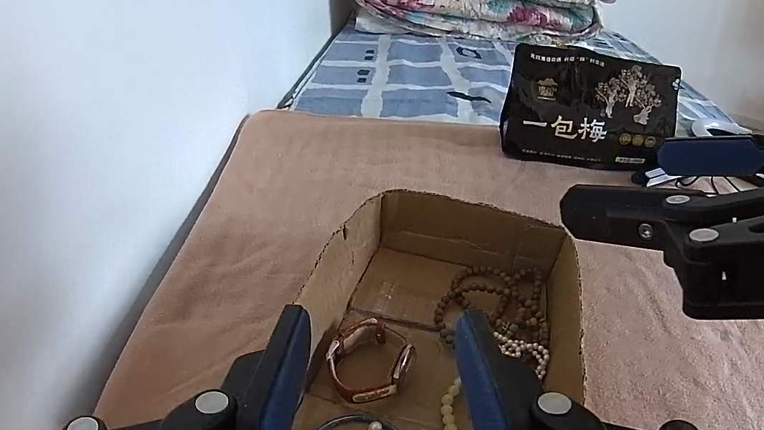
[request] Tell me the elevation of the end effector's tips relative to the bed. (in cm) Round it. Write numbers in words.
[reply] sixteen centimetres
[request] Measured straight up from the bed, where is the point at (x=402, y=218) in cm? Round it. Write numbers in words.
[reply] four centimetres
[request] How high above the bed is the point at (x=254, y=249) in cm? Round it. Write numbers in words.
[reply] zero centimetres
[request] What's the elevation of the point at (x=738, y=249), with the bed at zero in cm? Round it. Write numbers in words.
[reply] twenty-one centimetres
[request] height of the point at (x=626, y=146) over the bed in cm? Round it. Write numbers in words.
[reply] four centimetres
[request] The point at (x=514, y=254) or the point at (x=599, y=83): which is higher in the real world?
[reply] the point at (x=599, y=83)
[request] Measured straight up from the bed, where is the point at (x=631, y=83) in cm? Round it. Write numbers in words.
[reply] twelve centimetres
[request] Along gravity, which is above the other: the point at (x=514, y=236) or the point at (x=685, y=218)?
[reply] the point at (x=685, y=218)
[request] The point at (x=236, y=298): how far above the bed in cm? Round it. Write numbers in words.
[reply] zero centimetres
